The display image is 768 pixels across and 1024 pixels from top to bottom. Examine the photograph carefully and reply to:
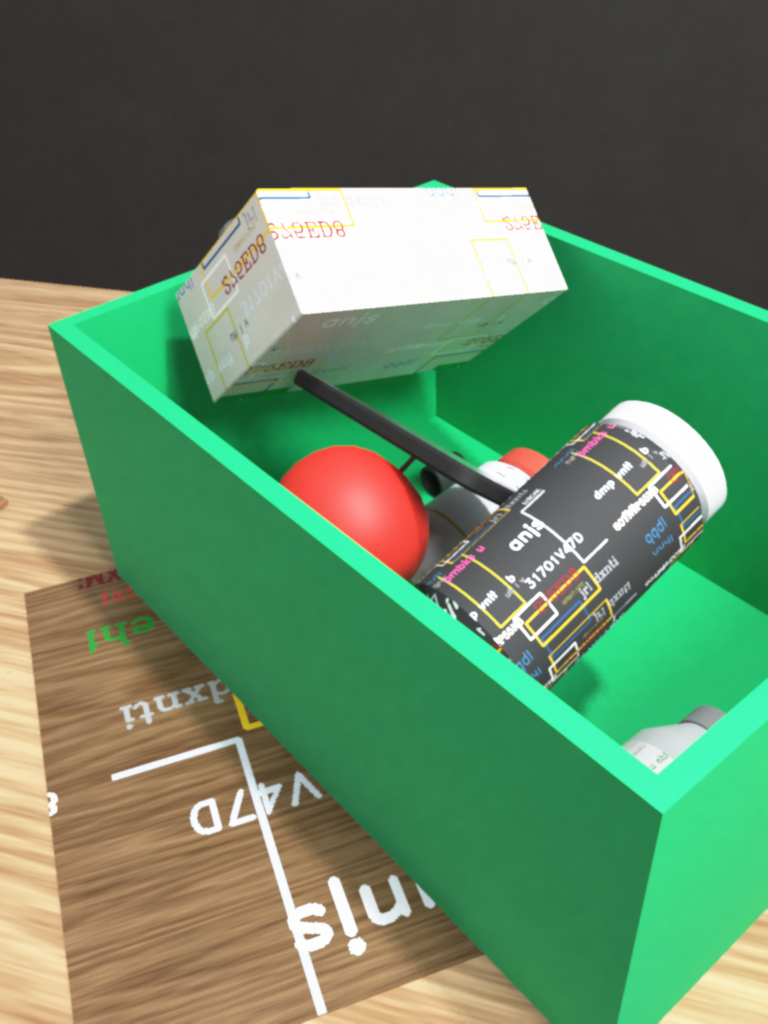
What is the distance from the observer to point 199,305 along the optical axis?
0.504 metres

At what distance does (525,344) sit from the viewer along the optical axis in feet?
2.035

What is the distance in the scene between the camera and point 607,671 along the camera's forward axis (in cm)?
53.6

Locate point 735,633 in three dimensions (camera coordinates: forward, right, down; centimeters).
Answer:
(55.3, 19.1, 6.6)

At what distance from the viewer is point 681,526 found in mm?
391

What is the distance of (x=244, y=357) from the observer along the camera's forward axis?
0.482 m

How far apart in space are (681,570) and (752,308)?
16.7 centimetres

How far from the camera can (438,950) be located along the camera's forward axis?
1.398 ft

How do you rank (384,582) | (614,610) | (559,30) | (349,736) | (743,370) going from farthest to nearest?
(559,30) → (743,370) → (349,736) → (614,610) → (384,582)

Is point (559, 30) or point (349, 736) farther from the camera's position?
point (559, 30)

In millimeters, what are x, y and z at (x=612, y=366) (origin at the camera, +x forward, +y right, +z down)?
(571, 128, -81)

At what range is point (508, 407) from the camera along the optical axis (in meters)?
0.660

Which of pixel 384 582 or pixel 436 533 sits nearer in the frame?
pixel 384 582

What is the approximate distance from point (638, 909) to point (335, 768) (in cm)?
18.6

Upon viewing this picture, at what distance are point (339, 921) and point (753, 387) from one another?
0.318 meters

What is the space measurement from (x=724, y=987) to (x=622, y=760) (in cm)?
18.3

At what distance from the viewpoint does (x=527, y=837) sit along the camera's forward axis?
0.346 meters
